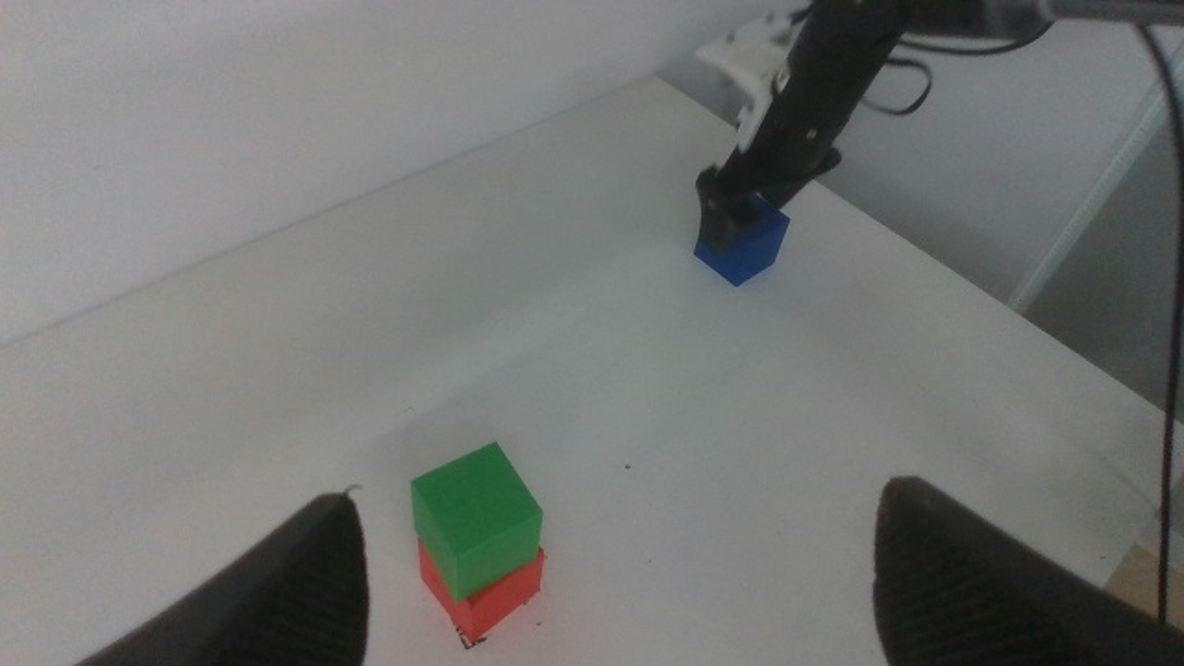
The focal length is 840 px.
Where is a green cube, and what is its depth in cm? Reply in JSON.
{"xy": [474, 507], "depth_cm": 43.3}
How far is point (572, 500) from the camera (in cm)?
55.6
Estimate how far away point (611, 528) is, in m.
0.545
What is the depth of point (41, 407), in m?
0.566
